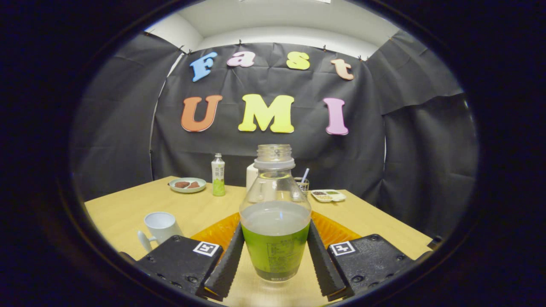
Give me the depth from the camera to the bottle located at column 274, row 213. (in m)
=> 0.093 m
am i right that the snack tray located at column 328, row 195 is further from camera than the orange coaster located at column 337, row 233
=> yes
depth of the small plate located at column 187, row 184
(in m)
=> 0.590 m
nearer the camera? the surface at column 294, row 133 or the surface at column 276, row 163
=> the surface at column 276, row 163
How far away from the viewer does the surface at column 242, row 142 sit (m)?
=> 0.795 m
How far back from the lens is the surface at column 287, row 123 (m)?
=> 0.813 m
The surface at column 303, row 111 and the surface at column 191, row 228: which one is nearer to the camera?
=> the surface at column 191, row 228
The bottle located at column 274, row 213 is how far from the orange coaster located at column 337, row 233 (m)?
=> 0.056 m
